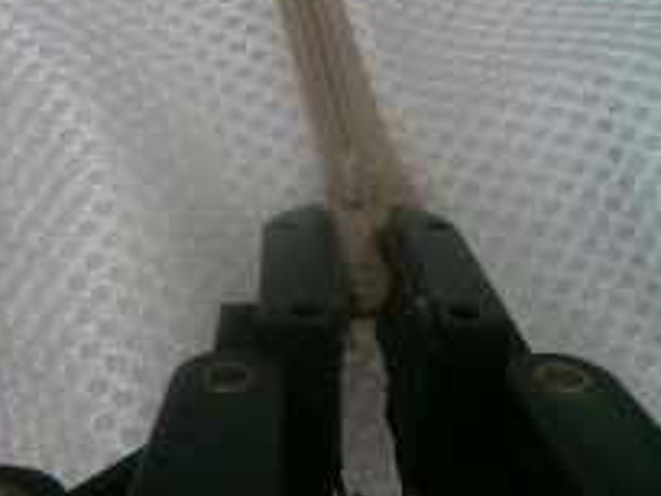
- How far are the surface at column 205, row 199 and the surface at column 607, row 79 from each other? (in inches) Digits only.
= 3.1
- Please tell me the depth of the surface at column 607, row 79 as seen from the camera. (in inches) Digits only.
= 5.4
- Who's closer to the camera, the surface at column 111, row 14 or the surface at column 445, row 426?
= surface at column 445, row 426
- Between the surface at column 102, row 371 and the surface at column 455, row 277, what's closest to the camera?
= surface at column 455, row 277
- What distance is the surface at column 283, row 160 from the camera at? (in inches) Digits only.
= 4.7
